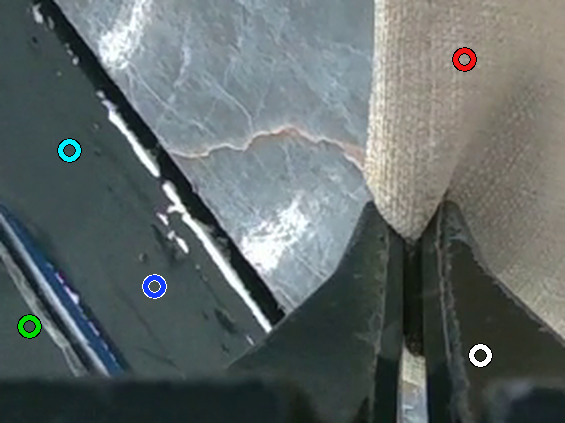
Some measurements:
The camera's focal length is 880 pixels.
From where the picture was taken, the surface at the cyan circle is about 0.27 m away.
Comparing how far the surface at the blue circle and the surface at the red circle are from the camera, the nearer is the surface at the red circle.
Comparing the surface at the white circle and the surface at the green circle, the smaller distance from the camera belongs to the surface at the white circle.
